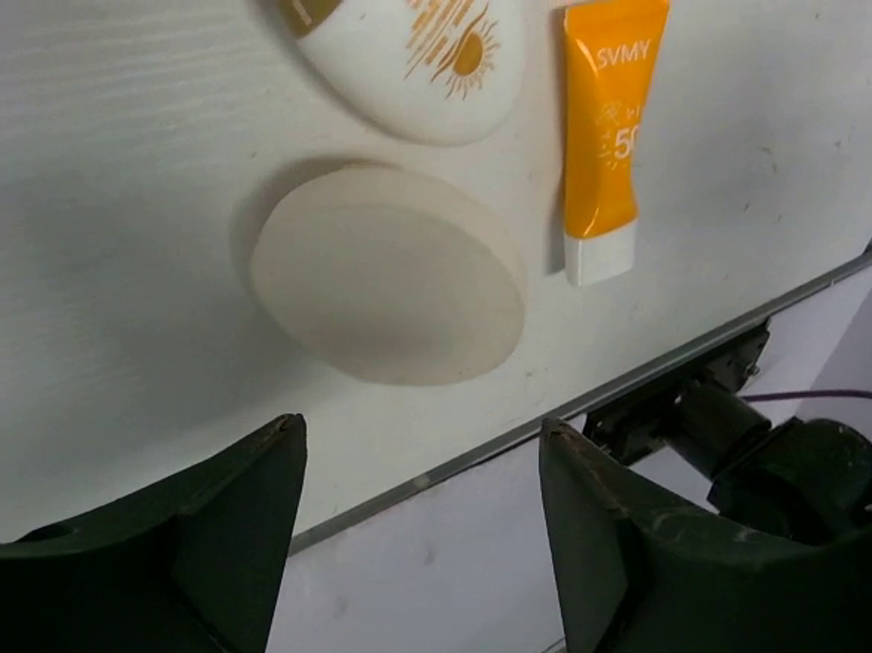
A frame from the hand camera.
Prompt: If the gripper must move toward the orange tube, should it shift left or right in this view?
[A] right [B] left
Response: A

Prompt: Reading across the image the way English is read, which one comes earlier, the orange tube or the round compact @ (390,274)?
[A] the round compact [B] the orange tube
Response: A

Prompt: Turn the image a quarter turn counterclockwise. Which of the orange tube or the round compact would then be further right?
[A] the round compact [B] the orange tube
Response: A

